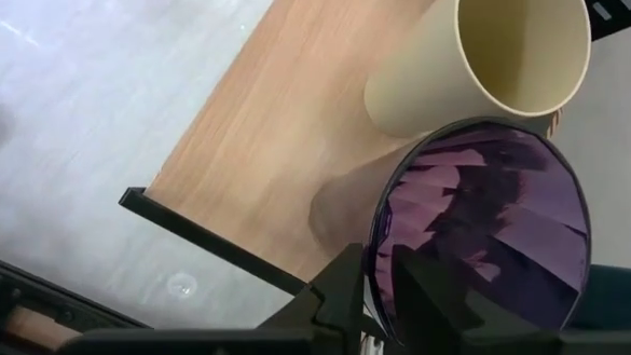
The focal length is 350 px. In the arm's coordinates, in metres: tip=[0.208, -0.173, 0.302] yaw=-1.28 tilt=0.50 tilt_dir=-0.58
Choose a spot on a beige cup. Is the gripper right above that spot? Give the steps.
Beige cup: pixel (489, 59)
Spot straight below the gripper: (281, 219)
Gap right in the image ≈ 0.106 m
Gap up in the image ≈ 0.097 m
Image right, in the arm's axes = (cos(yaw), sin(yaw)) = (cos(-1.28), sin(-1.28)) = (0.287, -0.958)
Image up, in the arm's axes = (-sin(yaw), cos(yaw)) = (0.958, 0.287)
Move = gap right * image right + gap up * image up = 0.106 * (0.287, -0.958) + 0.097 * (0.958, 0.287) = (0.123, -0.074) m
Target = tip + move = (0.208, -0.173) + (0.123, -0.074) = (0.331, -0.247) m
Length of the move = sqrt(0.123^2 + (-0.074)^2) = 0.144 m
Lined up (within 0.02 m)? 0.144 >= 0.02, so no
